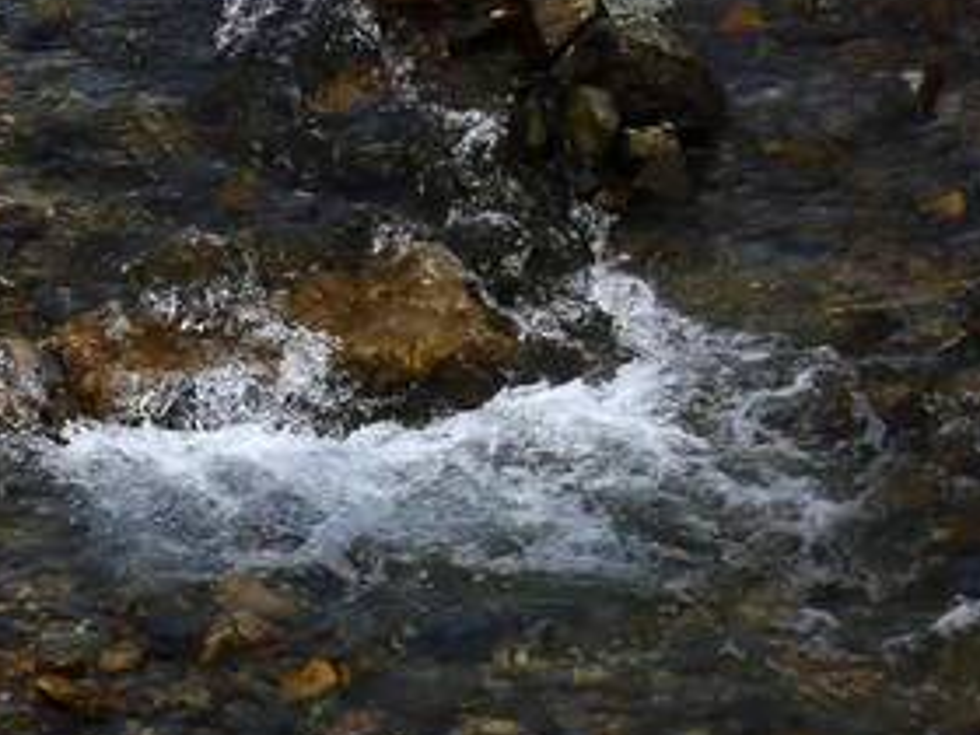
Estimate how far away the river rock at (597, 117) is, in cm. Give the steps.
Edges: (593, 85), (593, 160)
Physical span ≈ 33.9 cm
Span in the image = 160 − 85 = 75 px
Focal length ≈ 2070 px
Depth = focal length × physical span ÷ span in the image = 2070 × 33.9 ÷ 75 = 935.6 cm
